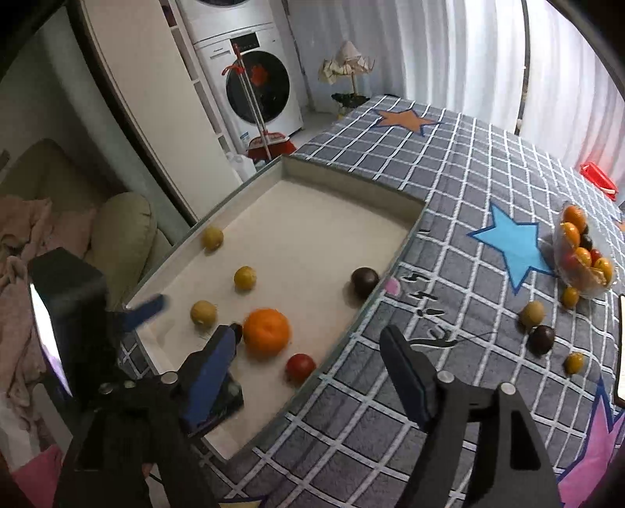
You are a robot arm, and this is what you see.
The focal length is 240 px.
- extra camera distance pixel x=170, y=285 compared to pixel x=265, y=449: 11.0 centimeters
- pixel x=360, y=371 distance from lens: 17.4 centimeters
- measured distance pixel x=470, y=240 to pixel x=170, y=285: 35.2 centimeters
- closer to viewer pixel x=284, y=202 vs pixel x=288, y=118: pixel x=284, y=202
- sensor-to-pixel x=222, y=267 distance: 25.6 centimeters
